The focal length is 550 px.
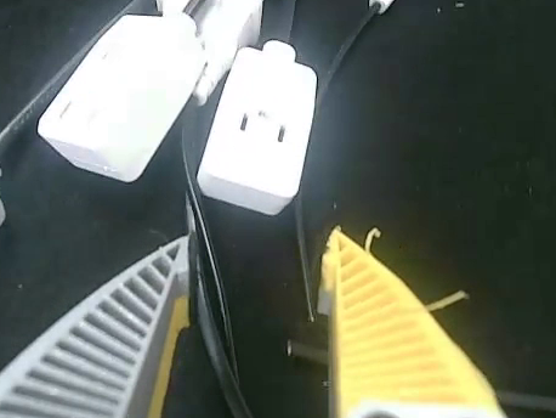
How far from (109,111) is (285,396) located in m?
0.100

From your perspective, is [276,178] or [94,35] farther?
[94,35]

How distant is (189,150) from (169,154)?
0.011 metres

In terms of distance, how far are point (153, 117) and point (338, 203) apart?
2.88 inches

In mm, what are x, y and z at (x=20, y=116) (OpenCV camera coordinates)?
(-81, -29, 170)

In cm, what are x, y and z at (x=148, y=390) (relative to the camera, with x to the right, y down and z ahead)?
(-2.2, 3.1, 9.6)

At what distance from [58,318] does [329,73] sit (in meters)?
0.129

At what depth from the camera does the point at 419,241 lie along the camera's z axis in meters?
0.200

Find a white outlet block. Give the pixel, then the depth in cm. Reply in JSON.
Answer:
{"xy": [257, 126], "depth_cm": 17.0}

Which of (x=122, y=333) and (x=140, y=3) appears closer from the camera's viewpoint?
(x=122, y=333)

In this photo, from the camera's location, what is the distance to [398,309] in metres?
0.106

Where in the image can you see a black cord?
(214, 346)

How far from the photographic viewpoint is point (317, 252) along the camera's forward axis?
0.619 feet

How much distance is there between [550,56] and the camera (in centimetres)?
24.6

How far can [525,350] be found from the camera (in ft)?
0.647

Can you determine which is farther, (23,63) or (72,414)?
(23,63)

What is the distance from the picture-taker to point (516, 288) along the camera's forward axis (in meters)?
0.204

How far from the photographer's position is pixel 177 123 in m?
0.186

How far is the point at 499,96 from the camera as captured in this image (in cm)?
23.1
